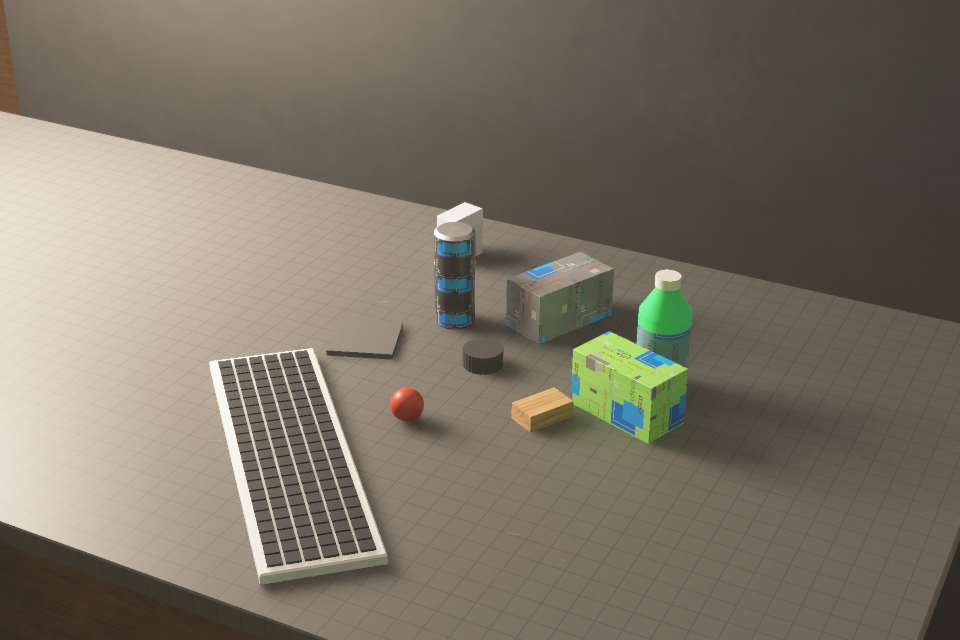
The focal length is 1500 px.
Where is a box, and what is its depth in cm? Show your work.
Pixel: (559, 297)
Opposite edges: (506, 317), (613, 277)
Apparent size = √((613 - 506)² + (317 - 277)²) = 114 px
True size ≈ 15.0 cm
Depth = focal length · true size / apparent size = 1500 · 15.0 / 114 = 197.4 cm
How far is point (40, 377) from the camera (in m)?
1.838
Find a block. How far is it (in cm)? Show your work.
Pixel: (542, 409)
Opposite edges: (514, 420), (570, 399)
Apparent size = √((570 - 514)² + (420 - 399)²) = 60 px
True size ≈ 7.1 cm
Depth = focal length · true size / apparent size = 1500 · 7.1 / 60 = 177.5 cm
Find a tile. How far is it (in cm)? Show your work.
Pixel: (364, 338)
Opposite edges: (332, 336), (398, 340)
Apparent size = √((398 - 332)² + (340 - 336)²) = 66 px
True size ≈ 8.5 cm
Depth = focal length · true size / apparent size = 1500 · 8.5 / 66 = 193.2 cm
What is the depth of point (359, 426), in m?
1.747
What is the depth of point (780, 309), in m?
2.007
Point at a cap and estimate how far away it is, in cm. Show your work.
Pixel: (482, 356)
Opposite edges: (463, 356), (502, 356)
Apparent size = 502 - 463 = 39 px
True size ≈ 4.8 cm
Depth = focal length · true size / apparent size = 1500 · 4.8 / 39 = 184.6 cm
